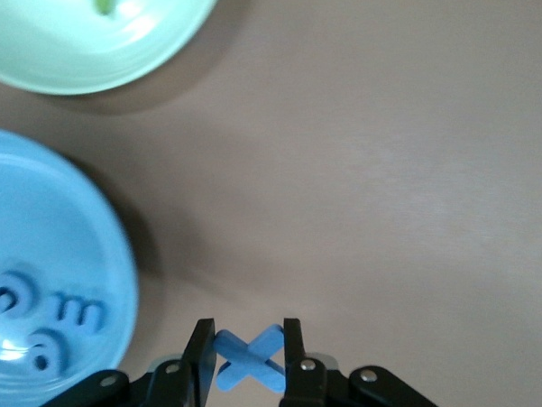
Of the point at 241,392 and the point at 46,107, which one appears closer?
the point at 46,107

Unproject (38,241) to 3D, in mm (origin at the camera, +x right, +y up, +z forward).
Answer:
(-164, -27, 243)

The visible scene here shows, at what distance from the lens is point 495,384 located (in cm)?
25.5

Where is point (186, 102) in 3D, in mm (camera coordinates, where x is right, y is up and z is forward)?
(-57, 68, 235)

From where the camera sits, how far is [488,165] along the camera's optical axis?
23.7 centimetres

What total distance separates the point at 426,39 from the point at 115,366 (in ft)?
0.992

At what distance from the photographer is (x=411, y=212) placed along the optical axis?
0.241 m

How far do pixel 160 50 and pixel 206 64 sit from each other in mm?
30

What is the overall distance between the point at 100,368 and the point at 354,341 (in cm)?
18.5

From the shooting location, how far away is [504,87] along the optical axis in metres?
0.231

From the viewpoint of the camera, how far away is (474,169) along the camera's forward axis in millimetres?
237

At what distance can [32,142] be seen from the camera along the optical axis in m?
0.231

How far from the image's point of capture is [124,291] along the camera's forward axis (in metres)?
0.246

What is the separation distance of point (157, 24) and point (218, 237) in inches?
5.80

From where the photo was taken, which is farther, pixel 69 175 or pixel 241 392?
pixel 241 392

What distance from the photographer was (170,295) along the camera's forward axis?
250mm

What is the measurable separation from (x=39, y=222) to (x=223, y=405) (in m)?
0.188

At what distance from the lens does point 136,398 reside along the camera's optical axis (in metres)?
0.107

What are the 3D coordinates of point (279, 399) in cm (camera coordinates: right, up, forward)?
(0.6, -14.6, 25.7)

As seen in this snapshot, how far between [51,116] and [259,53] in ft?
0.483
